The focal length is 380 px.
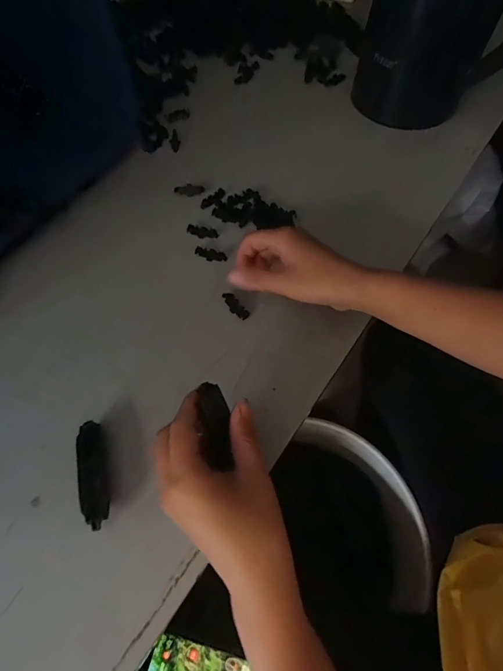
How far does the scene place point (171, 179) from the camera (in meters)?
0.483

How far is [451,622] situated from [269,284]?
14.25 inches

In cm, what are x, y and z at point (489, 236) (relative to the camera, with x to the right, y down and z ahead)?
(63.3, -26.1, 101.6)

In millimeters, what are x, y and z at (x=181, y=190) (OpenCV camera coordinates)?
(-85, -177, 466)

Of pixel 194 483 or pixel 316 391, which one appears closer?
pixel 194 483

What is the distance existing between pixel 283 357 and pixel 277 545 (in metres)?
0.168

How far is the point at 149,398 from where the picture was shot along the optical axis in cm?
34.4

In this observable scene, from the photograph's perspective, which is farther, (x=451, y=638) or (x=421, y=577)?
(x=421, y=577)

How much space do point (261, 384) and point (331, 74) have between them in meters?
0.535

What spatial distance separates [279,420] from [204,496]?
0.403 feet

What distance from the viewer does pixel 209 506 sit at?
222 millimetres

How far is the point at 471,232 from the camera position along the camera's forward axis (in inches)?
39.28

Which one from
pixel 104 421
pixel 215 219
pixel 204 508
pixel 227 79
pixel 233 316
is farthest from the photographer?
pixel 227 79

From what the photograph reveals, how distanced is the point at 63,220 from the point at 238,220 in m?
0.202

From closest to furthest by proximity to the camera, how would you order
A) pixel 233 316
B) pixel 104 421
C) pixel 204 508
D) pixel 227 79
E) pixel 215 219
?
pixel 204 508 → pixel 104 421 → pixel 233 316 → pixel 215 219 → pixel 227 79

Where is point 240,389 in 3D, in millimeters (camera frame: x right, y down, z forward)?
(-10, 49, 348)

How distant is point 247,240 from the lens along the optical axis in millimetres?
356

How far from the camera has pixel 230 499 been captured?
0.747 feet

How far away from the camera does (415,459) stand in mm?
571

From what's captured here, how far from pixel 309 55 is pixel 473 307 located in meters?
0.535

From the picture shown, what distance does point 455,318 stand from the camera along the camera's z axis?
12.16 inches

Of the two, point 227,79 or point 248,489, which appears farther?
point 227,79

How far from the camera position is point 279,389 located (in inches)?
13.69
